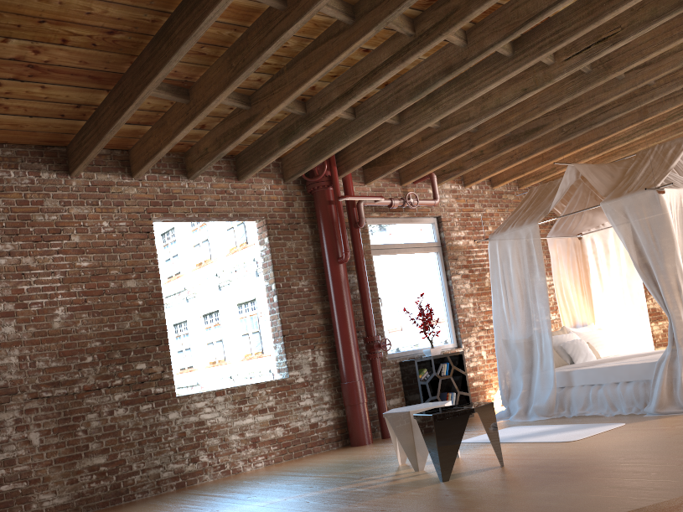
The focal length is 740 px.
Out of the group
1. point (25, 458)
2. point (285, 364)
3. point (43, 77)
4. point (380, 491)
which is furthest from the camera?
point (285, 364)

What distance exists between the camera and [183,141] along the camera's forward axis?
7.62 metres

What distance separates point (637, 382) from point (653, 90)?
3255 mm

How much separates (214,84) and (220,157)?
55.6 inches

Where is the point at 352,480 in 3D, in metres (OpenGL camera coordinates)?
(0.10, -1.83, -5.94)

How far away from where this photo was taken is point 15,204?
6.92m

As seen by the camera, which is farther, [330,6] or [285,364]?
[285,364]

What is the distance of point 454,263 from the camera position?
995 centimetres

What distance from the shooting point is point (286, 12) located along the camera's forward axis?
520cm

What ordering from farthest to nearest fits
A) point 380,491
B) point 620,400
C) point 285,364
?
point 285,364 > point 620,400 > point 380,491

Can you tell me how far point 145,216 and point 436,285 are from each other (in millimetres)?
3977

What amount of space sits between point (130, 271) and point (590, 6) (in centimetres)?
481

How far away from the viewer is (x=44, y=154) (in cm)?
716

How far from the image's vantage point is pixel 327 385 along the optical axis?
839cm

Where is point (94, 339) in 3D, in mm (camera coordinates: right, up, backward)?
(-2282, -785, -7056)

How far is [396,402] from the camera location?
351 inches

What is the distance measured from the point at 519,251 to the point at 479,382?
243 cm

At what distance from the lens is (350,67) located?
259 inches

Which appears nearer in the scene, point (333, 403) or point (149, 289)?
point (149, 289)

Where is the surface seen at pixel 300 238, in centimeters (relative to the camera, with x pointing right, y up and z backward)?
(-47, 20, -859)

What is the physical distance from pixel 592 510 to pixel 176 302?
33840mm

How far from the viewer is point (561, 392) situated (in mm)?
7671

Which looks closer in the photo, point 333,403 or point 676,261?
point 676,261
